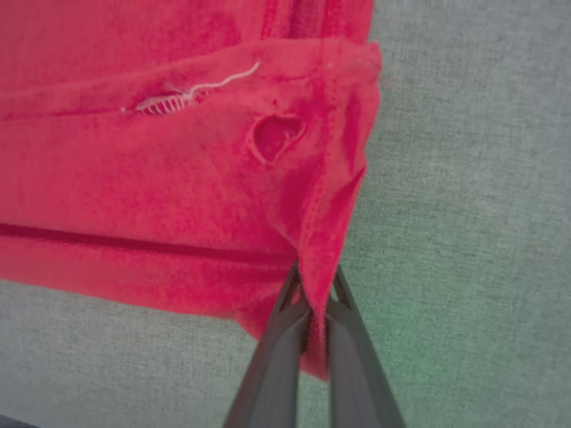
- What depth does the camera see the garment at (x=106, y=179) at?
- 11.3 cm
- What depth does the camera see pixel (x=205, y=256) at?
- 11.1 cm
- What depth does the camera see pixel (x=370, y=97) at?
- 9.8 cm
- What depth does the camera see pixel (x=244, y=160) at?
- 10.4 cm
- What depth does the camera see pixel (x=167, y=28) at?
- 10.7 cm
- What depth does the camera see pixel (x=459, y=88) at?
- 10.0 cm
